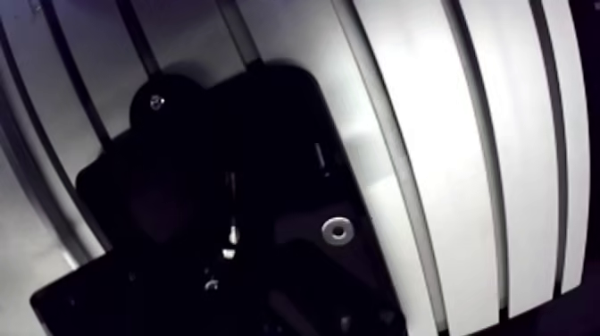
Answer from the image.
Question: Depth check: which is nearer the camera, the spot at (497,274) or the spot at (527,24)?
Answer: the spot at (527,24)

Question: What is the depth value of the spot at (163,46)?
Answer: 15.5 cm

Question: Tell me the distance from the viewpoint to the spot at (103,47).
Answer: 15.6 cm

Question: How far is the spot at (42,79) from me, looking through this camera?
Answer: 16.4 cm

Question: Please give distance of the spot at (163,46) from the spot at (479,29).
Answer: 15.7 cm

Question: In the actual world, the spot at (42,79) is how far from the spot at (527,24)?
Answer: 28.0 cm

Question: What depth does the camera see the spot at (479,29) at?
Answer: 13.8 cm

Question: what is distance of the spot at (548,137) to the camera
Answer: 15.5 cm

